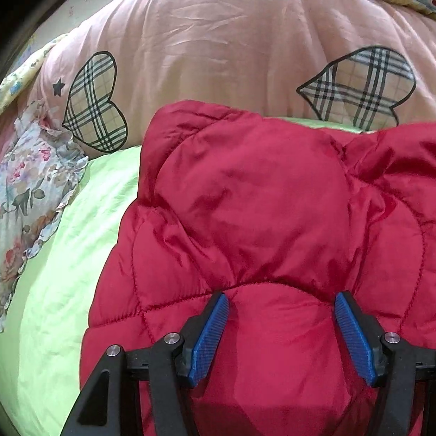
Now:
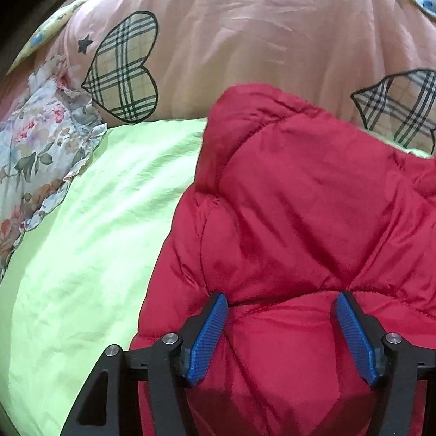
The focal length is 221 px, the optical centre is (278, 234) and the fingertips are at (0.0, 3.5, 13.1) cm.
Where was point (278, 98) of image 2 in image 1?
[198, 111]
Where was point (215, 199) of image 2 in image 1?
[153, 209]
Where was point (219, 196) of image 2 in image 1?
[156, 206]
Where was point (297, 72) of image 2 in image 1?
[241, 81]
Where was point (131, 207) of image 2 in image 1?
[110, 226]
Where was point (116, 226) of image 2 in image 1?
[100, 244]
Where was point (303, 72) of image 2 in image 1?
[247, 79]
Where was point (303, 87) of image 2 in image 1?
[250, 94]
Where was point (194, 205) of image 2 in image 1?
[136, 217]
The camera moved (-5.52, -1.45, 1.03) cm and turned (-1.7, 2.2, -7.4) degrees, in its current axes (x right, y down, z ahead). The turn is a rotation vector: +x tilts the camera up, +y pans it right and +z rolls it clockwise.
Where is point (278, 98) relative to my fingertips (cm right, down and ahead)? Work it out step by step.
Same point in image 1: (198, 111)
Lens distortion: too large to triangulate
Depth by eye ≈ 13.6 cm
Right of the camera ≈ 0.0 cm
Down from the camera ≈ -9.7 cm
From the fingertips = (right, down, depth) - fingertips = (0.0, -9.7, 13.6) - (0.0, 3.5, 13.1) = (0.0, -13.2, 0.5) cm
Between the fingers? no
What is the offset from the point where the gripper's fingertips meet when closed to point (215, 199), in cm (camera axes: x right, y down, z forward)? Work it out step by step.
Same point in image 1: (153, 209)
Lens distortion: too large to triangulate
Depth by eye ≈ 13.6 cm
Right of the camera ≈ -4.1 cm
Down from the camera ≈ -2.3 cm
From the fingertips = (right, down, depth) - fingertips = (-4.1, -2.3, 13.6) - (0.0, 3.5, 13.1) = (-4.1, -5.8, 0.5) cm
Between the fingers? no
